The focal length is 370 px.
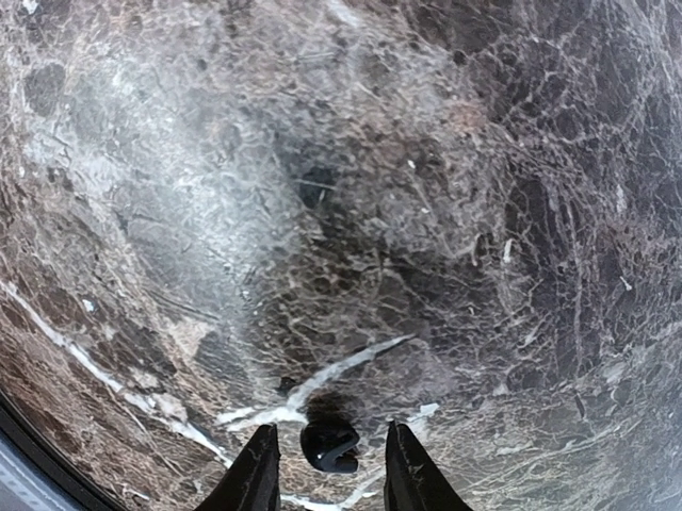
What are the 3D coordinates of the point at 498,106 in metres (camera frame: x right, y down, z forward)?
(0.040, -0.035, 0.075)

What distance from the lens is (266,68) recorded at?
0.074m

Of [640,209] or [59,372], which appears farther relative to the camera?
[59,372]

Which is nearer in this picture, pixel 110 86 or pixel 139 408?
pixel 110 86

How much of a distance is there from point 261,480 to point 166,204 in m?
0.071

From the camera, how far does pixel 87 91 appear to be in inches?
2.94

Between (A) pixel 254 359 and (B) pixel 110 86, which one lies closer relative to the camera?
(B) pixel 110 86

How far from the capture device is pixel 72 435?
0.413 feet

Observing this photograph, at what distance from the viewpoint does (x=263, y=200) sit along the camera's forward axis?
0.085 m

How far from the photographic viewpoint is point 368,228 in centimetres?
8.7

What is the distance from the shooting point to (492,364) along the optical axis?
0.335 ft

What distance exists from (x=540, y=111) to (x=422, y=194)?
3.8cm

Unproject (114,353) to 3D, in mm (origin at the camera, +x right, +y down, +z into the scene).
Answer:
(-72, 33, 105)

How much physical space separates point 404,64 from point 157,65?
0.058 metres

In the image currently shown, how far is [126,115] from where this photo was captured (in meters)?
0.078

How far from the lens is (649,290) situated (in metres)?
0.092

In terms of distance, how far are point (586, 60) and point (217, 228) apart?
0.346ft
